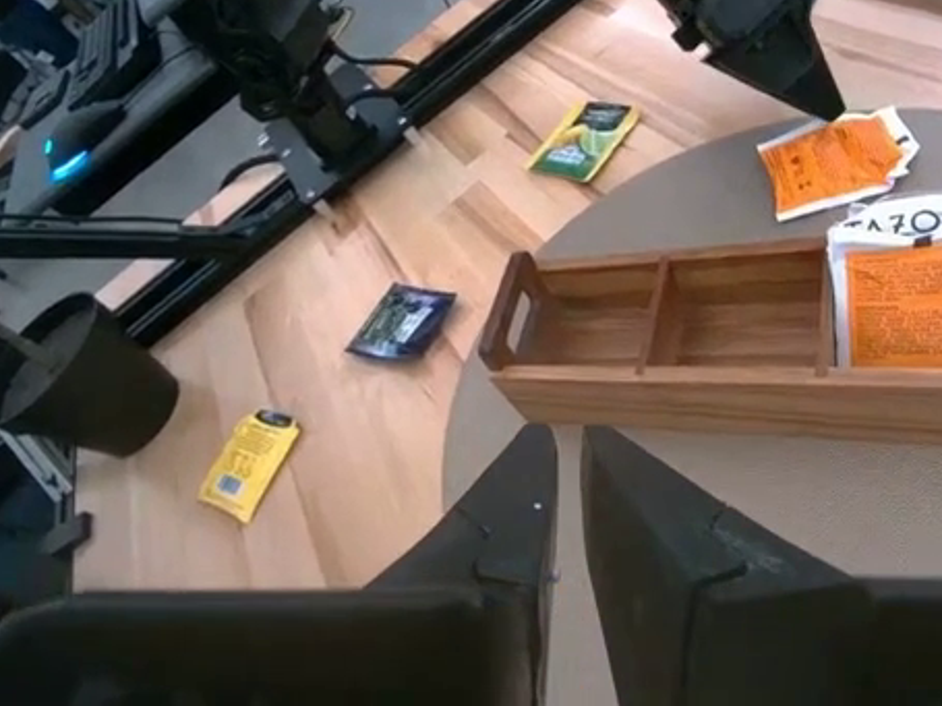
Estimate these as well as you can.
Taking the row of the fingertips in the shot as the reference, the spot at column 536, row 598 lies below it.
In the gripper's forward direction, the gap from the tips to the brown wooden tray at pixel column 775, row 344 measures 20.2 cm.
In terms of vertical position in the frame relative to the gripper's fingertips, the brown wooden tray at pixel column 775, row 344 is further up.
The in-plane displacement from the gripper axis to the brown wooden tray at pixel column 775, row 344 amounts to 11.6 cm to the right and 5.9 cm down.
